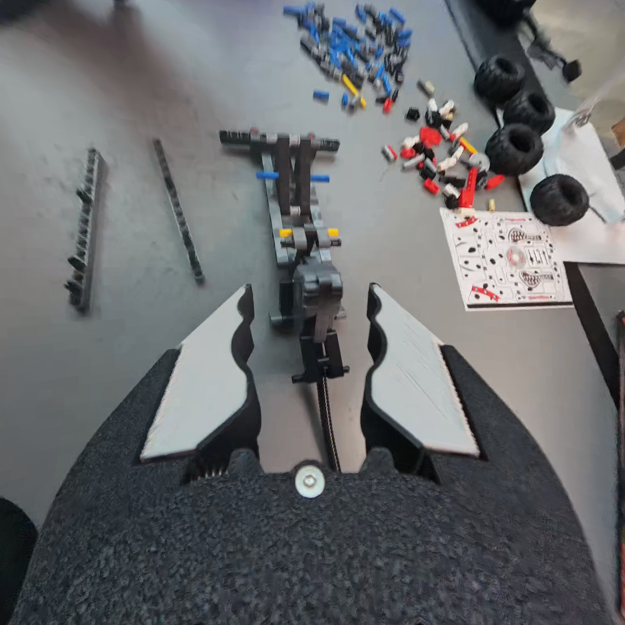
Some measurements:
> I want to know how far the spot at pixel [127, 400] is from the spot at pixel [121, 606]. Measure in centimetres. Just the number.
4.5
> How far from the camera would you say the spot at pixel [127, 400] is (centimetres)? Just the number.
7.2
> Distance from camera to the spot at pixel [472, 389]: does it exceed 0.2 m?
No.
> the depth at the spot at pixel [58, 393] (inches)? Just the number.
6.0
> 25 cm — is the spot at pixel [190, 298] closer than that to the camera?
Yes.
